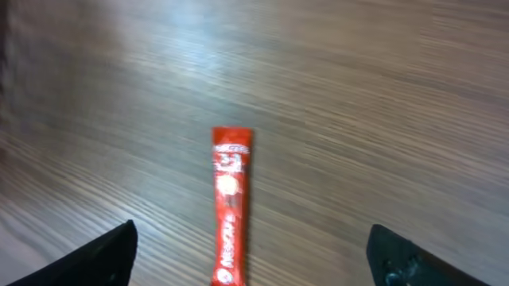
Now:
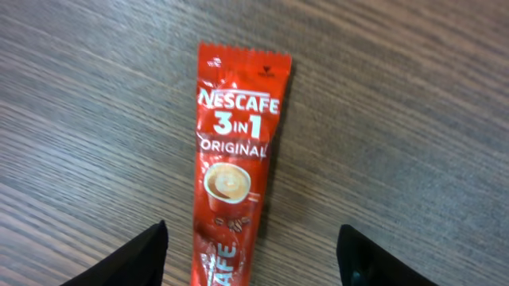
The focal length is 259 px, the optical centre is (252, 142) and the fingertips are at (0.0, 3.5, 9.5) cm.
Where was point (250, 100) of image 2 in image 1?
[235, 148]
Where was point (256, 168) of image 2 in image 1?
[240, 177]
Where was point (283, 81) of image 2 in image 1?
[248, 138]
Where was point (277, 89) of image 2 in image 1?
[246, 142]
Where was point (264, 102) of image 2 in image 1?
[241, 148]
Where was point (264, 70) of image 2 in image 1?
[239, 135]
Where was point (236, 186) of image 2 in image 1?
[232, 186]
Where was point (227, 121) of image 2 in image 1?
[226, 157]
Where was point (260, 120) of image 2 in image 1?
[240, 156]
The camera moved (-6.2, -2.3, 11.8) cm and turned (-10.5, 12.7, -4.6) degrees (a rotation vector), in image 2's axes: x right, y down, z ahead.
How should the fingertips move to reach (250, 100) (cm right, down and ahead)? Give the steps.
Match in image 1: (235, 148)
Lens distortion: small
Without the rotation = (235, 148) rotated by (10.5, -12.7, 4.6) degrees = (176, 95)
Disparity in x = 176 - 250 = -74 px
Pixels from centre = 176 - 252 = -76 px
Depth = (focal length × move right - pixels from centre × move ahead) / disparity = (259 × (-6.2) - (-76) × 11.8) / (-74) = (-1605.8 - (-896.8)) / (-74) = -709 / (-74) = 9.6 cm
Right of the camera = (x - centre x) × depth / focal length = (250 - 252) × 9.6 / 259 = -0.1 cm
Down from the camera = (y - centre y) × depth / focal length = (100 - 142) × 9.6 / 259 = -1.6 cm
From the fingertips = (right, down, depth) - fingertips = (-0.1, -1.6, 9.6) - (0.0, 3.5, 9.5) = (-0.1, -5.1, 0.1) cm
If I closed now, would that point be between the fingertips? no
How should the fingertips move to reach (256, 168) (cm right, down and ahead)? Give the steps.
Match in image 1: (240, 177)
Lens distortion: small
Without the rotation = (240, 177) rotated by (10.5, -12.7, 4.6) degrees = (180, 126)
Disparity in x = 180 - 256 = -76 px
Pixels from centre = 180 - 252 = -72 px
Depth = (focal length × move right - pixels from centre × move ahead) / disparity = (259 × (-6.2) - (-72) × 11.8) / (-76) = (-1605.8 - (-849.6)) / (-76) = -756.2 / (-76) = 10.0 cm
Right of the camera = (x - centre x) × depth / focal length = (256 - 252) × 10.0 / 259 = 0.2 cm
Down from the camera = (y - centre y) × depth / focal length = (168 - 142) × 10.0 / 259 = 1.0 cm
From the fingertips = (right, down, depth) - fingertips = (0.2, 1.0, 10.0) - (0.0, 3.5, 9.5) = (0.2, -2.5, 0.5) cm
If I closed now, would that point be between the fingertips? no
